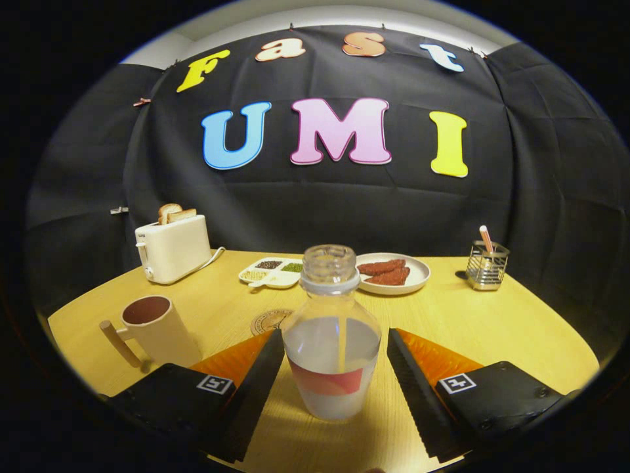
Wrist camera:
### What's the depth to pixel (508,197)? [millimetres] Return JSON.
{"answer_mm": 608}

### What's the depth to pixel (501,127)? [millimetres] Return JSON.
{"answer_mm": 547}

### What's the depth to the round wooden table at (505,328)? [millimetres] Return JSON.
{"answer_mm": 213}

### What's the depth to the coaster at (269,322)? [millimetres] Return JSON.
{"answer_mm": 287}

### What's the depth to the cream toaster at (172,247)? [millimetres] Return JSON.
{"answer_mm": 468}

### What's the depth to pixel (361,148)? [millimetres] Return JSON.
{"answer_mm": 673}

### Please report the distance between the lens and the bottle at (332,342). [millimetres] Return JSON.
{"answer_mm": 105}

